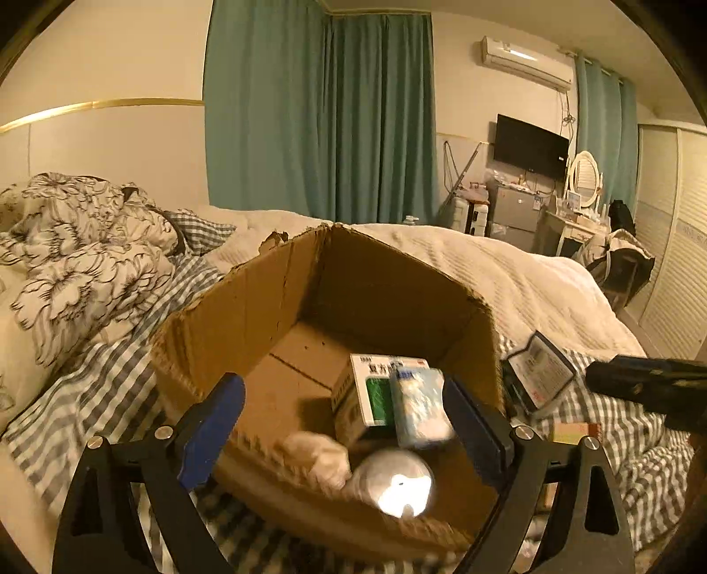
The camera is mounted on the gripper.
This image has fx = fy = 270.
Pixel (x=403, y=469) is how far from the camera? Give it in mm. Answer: I'd say 165 millimeters.
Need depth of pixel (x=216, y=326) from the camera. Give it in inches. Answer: It's roughly 7.7 inches from the lens.
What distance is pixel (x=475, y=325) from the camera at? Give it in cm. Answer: Roughly 29.1 centimeters.
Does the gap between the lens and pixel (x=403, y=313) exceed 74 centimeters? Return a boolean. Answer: False
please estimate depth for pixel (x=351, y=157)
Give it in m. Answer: I'd estimate 2.251 meters.
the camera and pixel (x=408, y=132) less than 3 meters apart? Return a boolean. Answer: True
